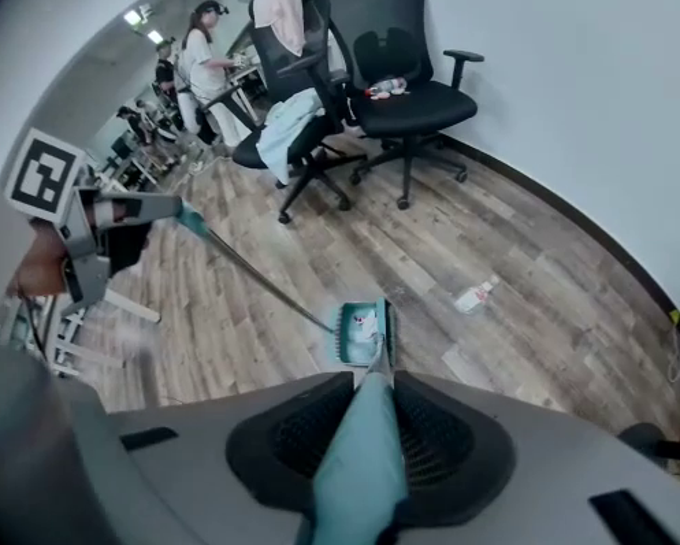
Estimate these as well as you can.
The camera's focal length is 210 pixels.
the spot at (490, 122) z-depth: 76.2 cm.
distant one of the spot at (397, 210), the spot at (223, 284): The spot at (223, 284).
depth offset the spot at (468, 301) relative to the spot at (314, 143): -11.7 cm.
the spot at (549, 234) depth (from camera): 66.8 cm.
